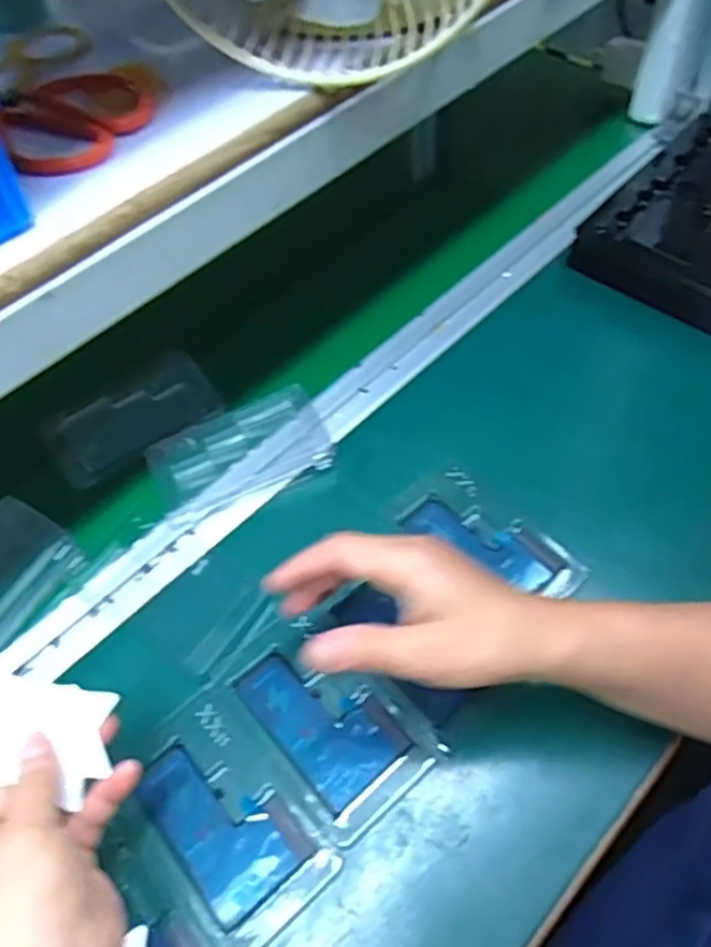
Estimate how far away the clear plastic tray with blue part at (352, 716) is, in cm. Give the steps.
Endpoints: (255, 640), (404, 797)
Real size: about 12.9 cm
Apparent size = sqrt((404 - 255)^2 + (797 - 640)^2) = 216 px
Focal length: about 710 px
Distance = focal length * real size / apparent size = 710 * 12.9 / 216 = 42.4 cm
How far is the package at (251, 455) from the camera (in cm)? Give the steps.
Endpoints: (159, 488), (322, 421)
Real size: about 13.1 cm
Apparent size = sqrt((322 - 159)^2 + (488 - 421)^2) = 176 px
Distance = focal length * real size / apparent size = 710 * 13.1 / 176 = 52.8 cm
